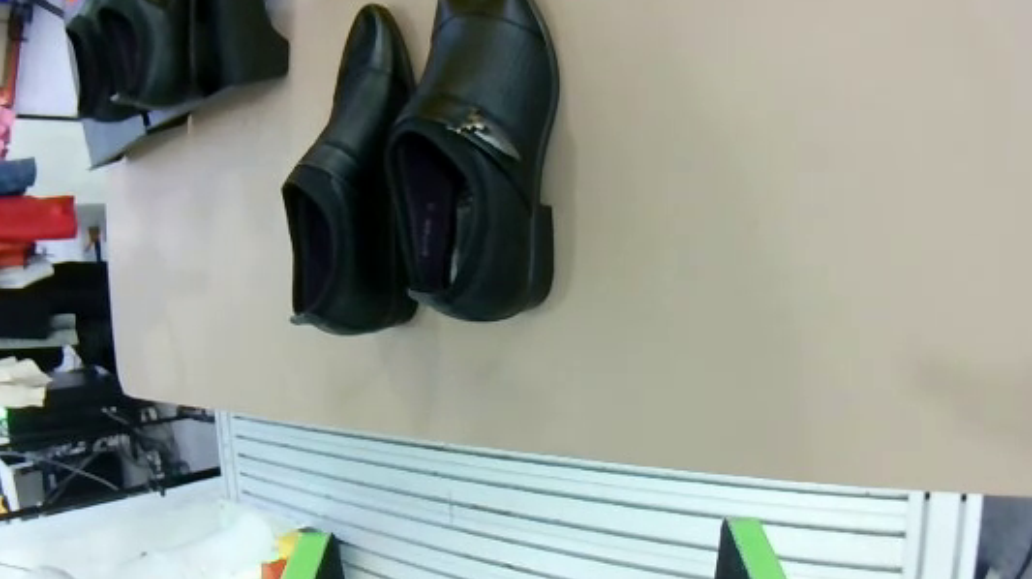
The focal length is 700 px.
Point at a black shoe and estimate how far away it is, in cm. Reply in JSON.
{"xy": [469, 138], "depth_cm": 41.3}
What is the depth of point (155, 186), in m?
0.858
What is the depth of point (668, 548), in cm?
60.1
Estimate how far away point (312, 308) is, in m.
0.500
